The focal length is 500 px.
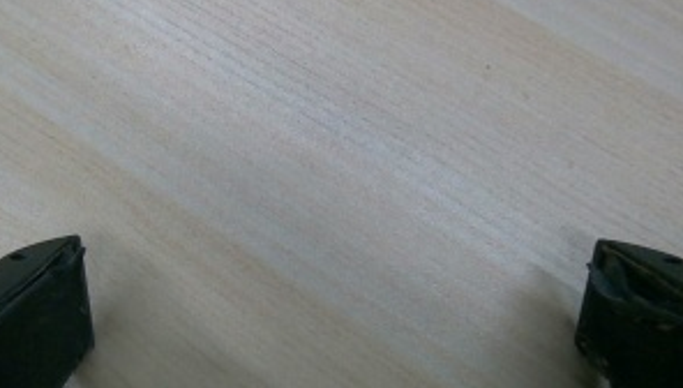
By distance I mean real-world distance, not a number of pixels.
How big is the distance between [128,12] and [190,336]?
75mm

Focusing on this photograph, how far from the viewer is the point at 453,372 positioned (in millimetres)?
95

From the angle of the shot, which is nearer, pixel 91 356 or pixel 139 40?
pixel 91 356

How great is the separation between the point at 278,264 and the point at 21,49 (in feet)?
0.252

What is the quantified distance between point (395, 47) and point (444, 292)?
56 millimetres

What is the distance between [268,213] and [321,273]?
0.054 feet

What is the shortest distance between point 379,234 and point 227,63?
2.00 inches

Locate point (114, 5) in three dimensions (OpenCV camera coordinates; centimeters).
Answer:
(-5.3, -4.4, 11.4)

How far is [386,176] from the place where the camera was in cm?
10.7

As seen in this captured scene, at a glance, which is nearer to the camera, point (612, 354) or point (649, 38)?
point (612, 354)

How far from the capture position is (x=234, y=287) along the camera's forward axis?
0.096 metres

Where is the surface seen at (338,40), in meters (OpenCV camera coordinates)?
(-0.001, -0.035, 0.117)

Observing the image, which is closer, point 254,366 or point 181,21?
point 254,366

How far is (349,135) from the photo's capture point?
10.9cm

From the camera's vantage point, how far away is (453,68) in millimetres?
117

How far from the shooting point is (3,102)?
10.4 cm

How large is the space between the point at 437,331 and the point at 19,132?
0.096 metres

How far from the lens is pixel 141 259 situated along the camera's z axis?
0.096 metres

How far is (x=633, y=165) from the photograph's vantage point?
0.372 ft

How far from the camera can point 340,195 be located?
105 mm

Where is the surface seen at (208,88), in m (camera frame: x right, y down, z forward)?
(-0.029, -0.023, 0.110)
